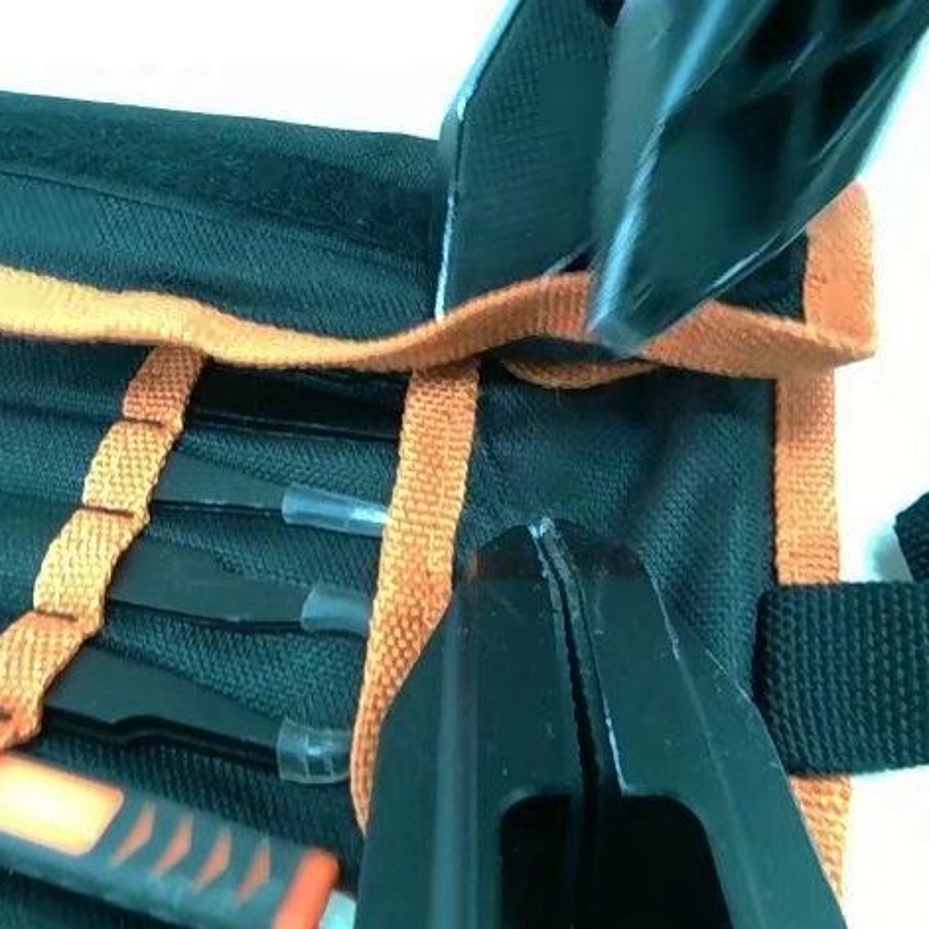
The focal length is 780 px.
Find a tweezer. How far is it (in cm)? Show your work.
Position in the image: (109, 699)
Edge pixels: (55, 682), (347, 760)
Size in pixels = sqrt((347 - 55)^2 + (760 - 682)^2) = 302 px
Actual size ≈ 3.8 cm
Distance from the camera = focal length * actual size / size in pixels = 780 * 3.8 / 302 = 9.8 cm
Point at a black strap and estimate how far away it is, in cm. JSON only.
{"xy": [876, 671], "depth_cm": 8.8}
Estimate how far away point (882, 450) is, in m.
0.109
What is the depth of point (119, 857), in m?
0.082
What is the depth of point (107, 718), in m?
0.092
